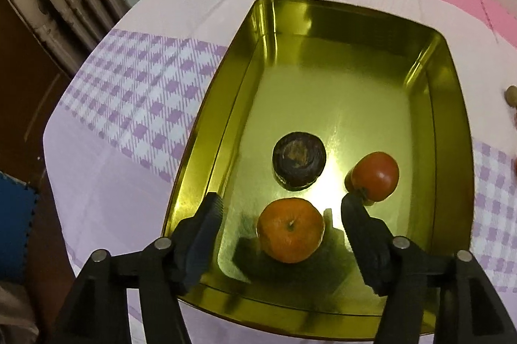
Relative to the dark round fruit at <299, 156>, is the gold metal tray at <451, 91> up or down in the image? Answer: up
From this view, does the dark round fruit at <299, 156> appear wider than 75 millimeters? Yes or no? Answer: No.
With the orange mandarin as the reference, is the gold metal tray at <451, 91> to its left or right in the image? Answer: right
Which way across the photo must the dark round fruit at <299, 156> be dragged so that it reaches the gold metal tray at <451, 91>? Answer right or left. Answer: right
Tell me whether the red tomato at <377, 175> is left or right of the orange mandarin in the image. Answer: right
